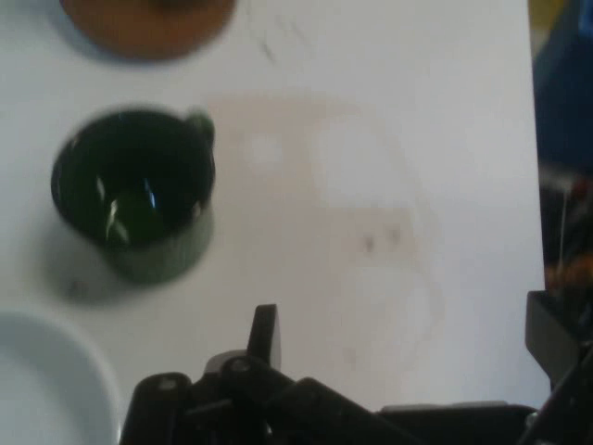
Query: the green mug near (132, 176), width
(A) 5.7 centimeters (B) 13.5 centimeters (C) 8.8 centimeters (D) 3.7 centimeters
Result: (C) 8.8 centimeters
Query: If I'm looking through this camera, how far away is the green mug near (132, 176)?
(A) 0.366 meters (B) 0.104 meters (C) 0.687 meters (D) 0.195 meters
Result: (A) 0.366 meters
